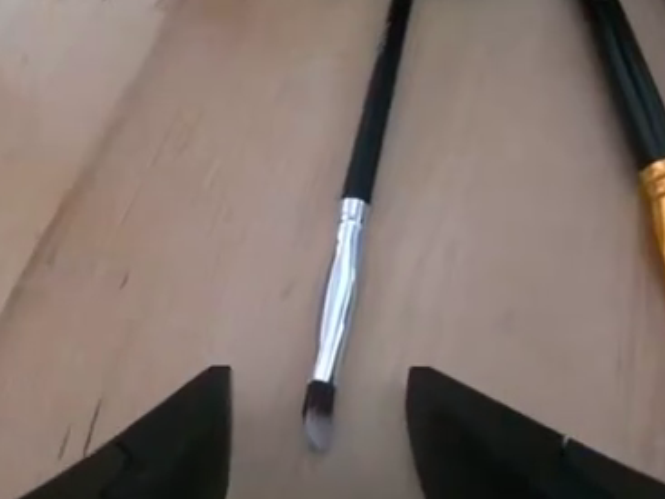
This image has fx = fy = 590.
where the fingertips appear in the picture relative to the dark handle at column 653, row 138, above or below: below
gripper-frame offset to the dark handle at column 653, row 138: right: 7.3 cm, up: 4.4 cm, forward: 3.4 cm
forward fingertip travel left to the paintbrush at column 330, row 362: 0.8 cm
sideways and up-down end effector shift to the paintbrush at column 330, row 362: right: 0.2 cm, up: 0.3 cm
